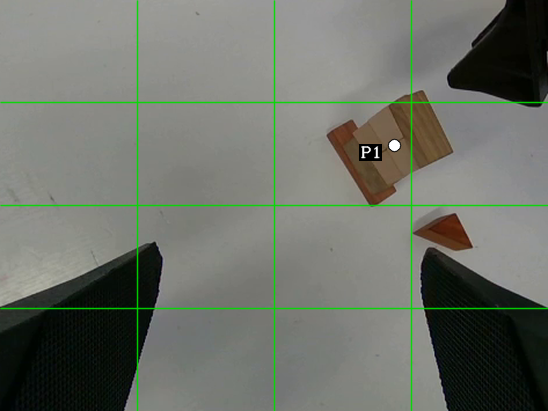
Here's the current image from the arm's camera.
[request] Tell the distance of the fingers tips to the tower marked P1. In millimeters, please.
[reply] approximately 269 mm
